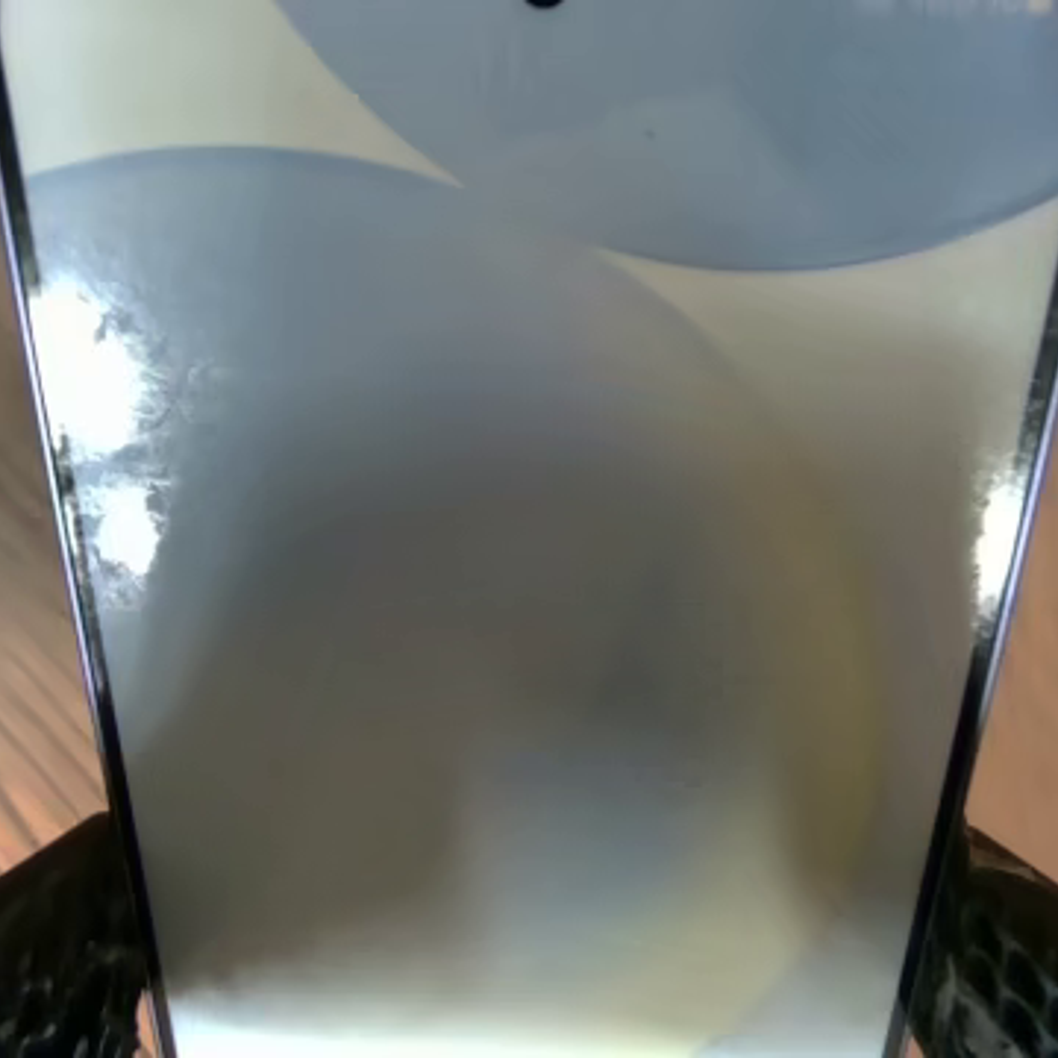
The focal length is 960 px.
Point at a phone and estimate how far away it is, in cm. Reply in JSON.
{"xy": [551, 298], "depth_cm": 6.6}
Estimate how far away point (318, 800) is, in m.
0.080
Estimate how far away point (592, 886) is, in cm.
8.4
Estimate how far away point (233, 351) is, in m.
0.068
